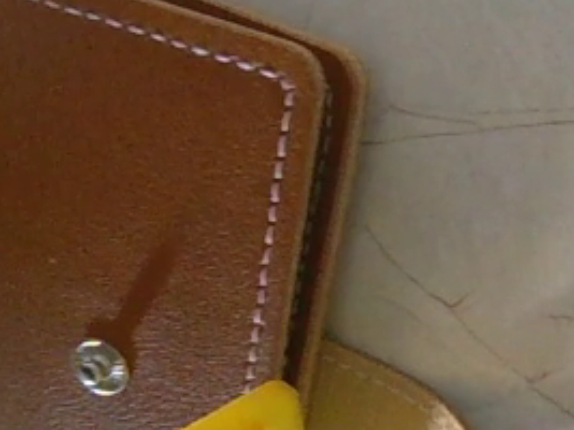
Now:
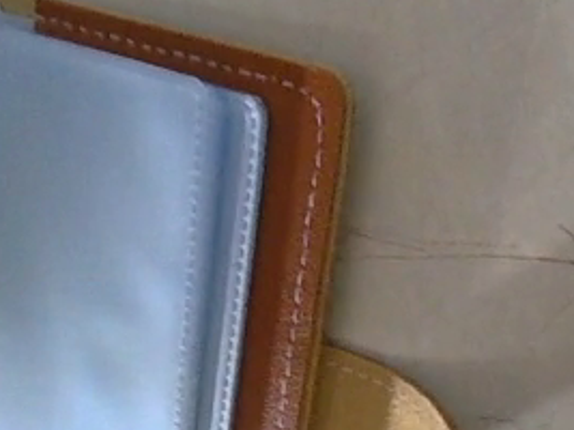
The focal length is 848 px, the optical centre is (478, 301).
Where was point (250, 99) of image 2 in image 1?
moved
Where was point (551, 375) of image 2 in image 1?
out of view
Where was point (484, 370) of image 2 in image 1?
[551, 261]
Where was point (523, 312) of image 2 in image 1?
out of view
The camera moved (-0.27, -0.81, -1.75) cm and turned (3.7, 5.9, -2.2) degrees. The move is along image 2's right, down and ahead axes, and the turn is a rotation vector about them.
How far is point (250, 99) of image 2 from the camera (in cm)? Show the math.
Match in image 1: it moved, so can't triangulate
Depth ≈ 11.9 cm
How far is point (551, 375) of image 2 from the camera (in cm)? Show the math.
Match in image 1: out of view, so can't triangulate
Depth ≈ 12.1 cm
